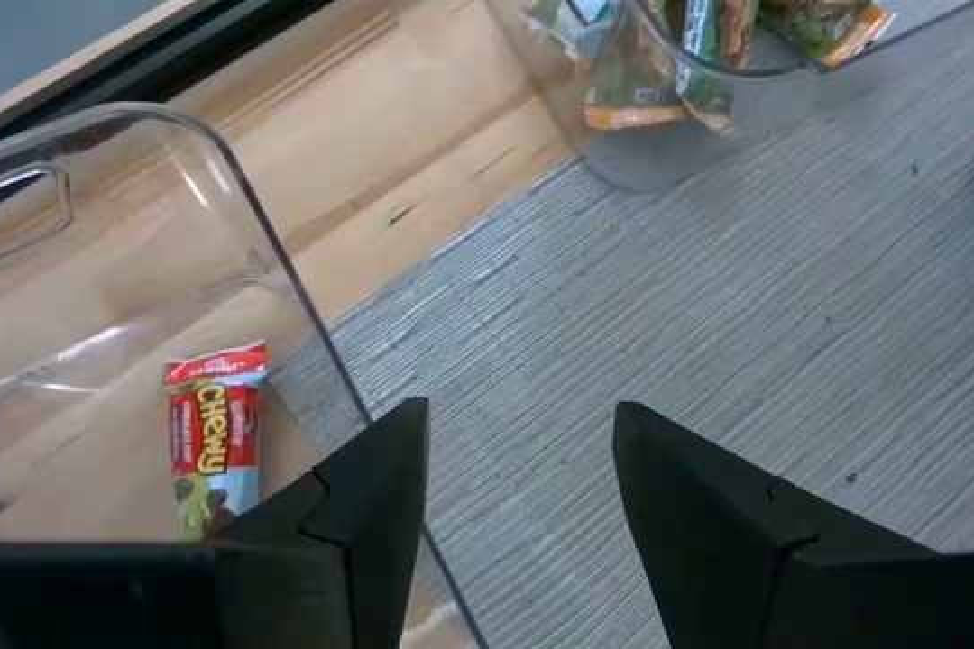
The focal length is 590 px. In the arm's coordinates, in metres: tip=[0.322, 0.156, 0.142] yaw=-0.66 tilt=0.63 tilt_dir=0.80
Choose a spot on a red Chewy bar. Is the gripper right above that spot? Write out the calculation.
Red Chewy bar: pixel (215, 442)
Spot straight below the gripper: (479, 466)
Offset right in the picture ≈ -0.100 m
Offset up in the picture ≈ 0.008 m
Picture right, in the arm's axes = (cos(yaw), sin(yaw)) = (cos(-0.66), sin(-0.66)) = (0.790, -0.613)
Picture up, in the arm's axes = (-sin(yaw), cos(yaw)) = (0.613, 0.790)
Move = offset right · picture right + offset up · picture up = -0.100 · (0.790, -0.613) + 0.008 · (0.613, 0.790) = (-0.074, 0.068) m
Goal = tip + move = (0.322, 0.156) + (-0.074, 0.068) = (0.248, 0.224) m
Distance to move = √((-0.074)² + 0.068²) = 0.100 m
Lined up (within 0.02 m)? 0.100 ≥ 0.02, so no
